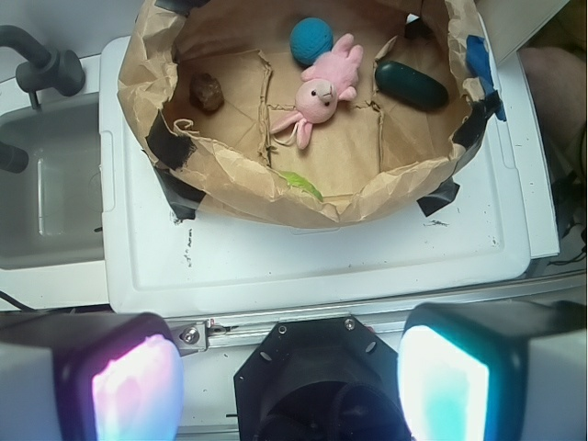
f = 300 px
Point [107, 282] is at a depth of 28.8cm.
Point [405, 57] has a depth from the camera of 28.7cm.
Of point [97, 125] and point [306, 39], the camera is closer to point [306, 39].
Of point [321, 137] and point [271, 178], the shallower in depth is point [271, 178].
The image puts point [217, 257] at a depth of 28.6cm.
From point [321, 137] to point [271, 178] it is 13.5cm.
Measured point to point, point [405, 57] and point [97, 125] are 32.9cm apart.
